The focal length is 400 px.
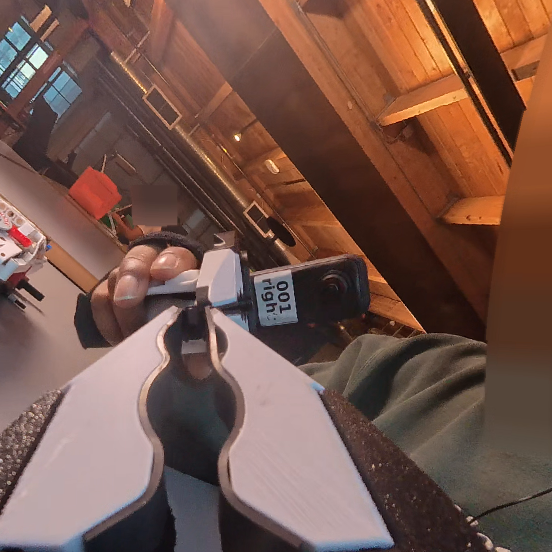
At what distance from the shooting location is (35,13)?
15.815ft

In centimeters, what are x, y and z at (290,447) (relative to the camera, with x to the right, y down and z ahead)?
(0.3, 3.5, 7.8)

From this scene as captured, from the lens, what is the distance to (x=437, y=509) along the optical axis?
0.226ft

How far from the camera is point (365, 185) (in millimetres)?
4643

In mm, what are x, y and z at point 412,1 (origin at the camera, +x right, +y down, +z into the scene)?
(920, -1886, 3662)

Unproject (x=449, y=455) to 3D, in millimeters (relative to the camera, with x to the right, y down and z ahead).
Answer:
(129, 141, 312)

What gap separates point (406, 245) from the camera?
4.886 m

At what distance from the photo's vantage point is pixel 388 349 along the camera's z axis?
45.4 centimetres

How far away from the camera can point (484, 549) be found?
6.4 cm

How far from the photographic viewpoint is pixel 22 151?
3.020 m

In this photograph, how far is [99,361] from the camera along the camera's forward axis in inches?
3.80

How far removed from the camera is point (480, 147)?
4209 millimetres

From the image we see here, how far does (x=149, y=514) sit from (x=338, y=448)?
0.039 m
